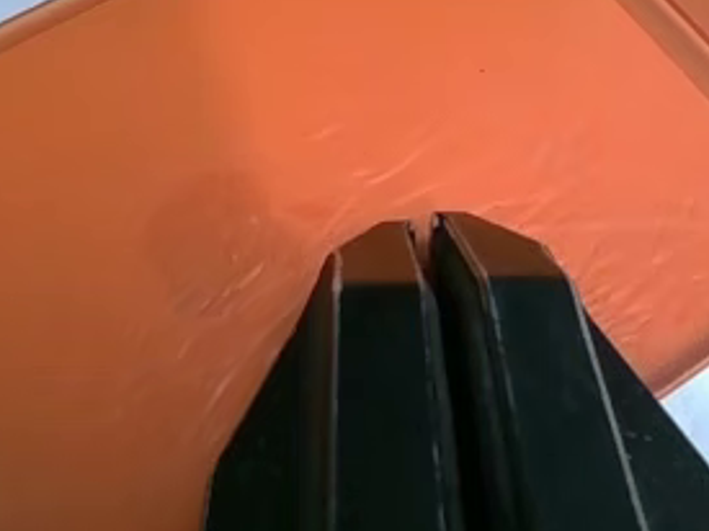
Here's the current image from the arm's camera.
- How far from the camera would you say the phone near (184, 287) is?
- 10.0 cm.
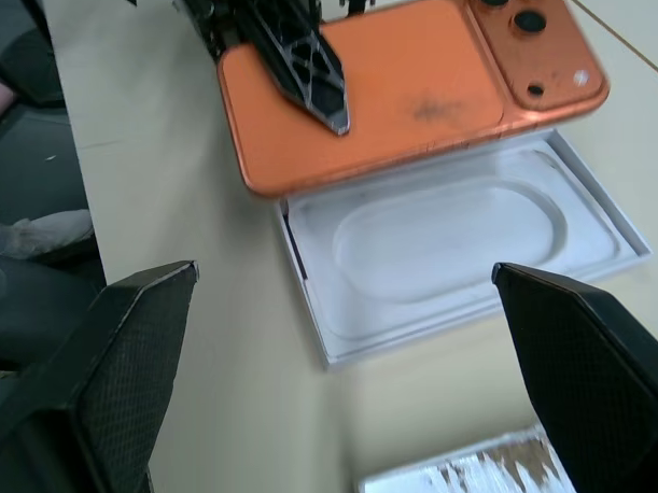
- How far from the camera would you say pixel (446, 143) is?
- 17.1 cm.
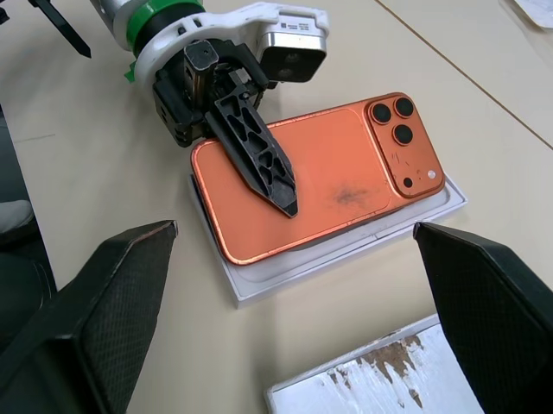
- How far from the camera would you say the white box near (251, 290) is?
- 21.8 cm.
